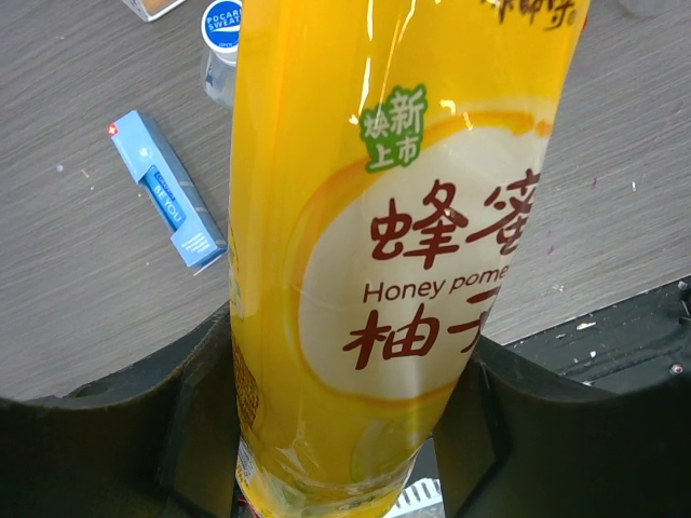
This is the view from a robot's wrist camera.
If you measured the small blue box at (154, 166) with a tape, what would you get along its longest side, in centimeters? 16.4 centimeters.
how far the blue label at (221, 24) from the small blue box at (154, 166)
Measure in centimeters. Best guess: 22.5 centimeters.
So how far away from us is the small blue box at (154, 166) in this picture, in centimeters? It's 41.3 centimeters away.
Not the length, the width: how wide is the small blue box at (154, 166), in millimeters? It's about 44 millimeters across.
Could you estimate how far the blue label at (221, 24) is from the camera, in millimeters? 226 millimeters, roughly.
